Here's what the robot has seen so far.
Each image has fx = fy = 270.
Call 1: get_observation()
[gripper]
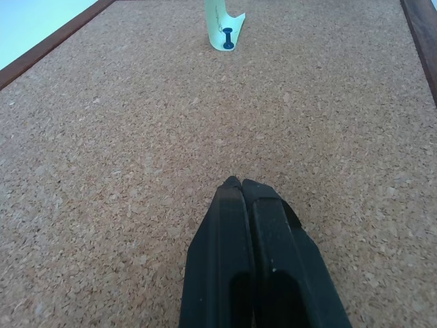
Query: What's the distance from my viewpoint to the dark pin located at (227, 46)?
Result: It's about 18.2 centimeters away.
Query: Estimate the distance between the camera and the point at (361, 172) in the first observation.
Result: The point at (361, 172) in the first observation sits about 10.8 centimeters away.
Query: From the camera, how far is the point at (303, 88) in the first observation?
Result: The point at (303, 88) in the first observation sits about 14.7 centimeters away.
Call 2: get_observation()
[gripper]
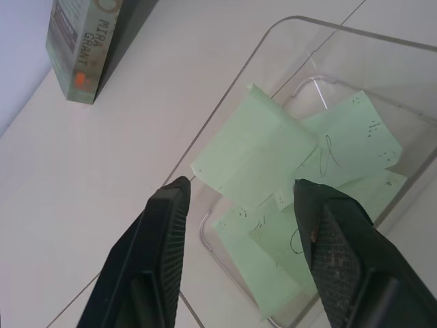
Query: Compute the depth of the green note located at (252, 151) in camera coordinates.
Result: It's about 15.8 centimeters away.
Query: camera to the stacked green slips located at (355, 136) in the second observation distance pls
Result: Its depth is about 14.8 centimeters.
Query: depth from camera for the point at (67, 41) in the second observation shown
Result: It's 32.7 centimeters away.
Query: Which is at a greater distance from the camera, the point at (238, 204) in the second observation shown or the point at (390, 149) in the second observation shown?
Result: The point at (238, 204) in the second observation shown is the farther one.
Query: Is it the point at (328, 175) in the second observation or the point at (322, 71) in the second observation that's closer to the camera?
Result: It looks like the point at (328, 175) in the second observation is nearer.
